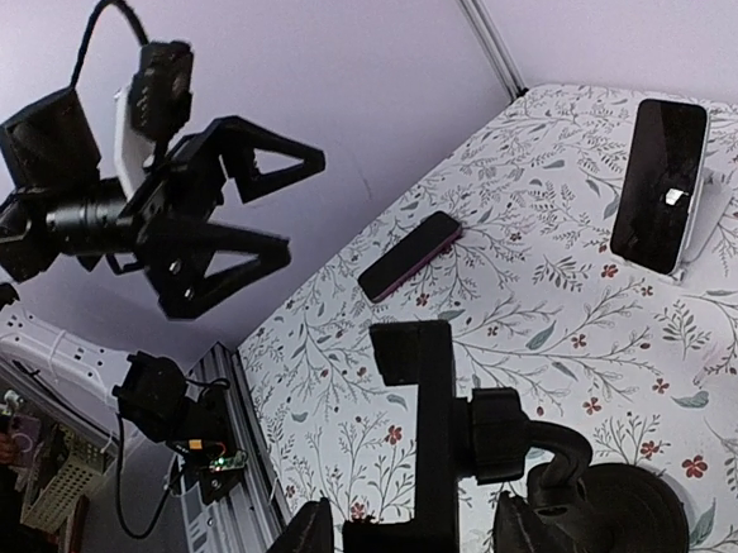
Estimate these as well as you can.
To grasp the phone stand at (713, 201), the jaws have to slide right.
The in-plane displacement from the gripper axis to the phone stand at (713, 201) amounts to 30 centimeters to the right and 3 centimeters up.
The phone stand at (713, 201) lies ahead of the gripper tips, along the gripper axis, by 28 centimeters.
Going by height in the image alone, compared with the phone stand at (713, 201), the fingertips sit lower.
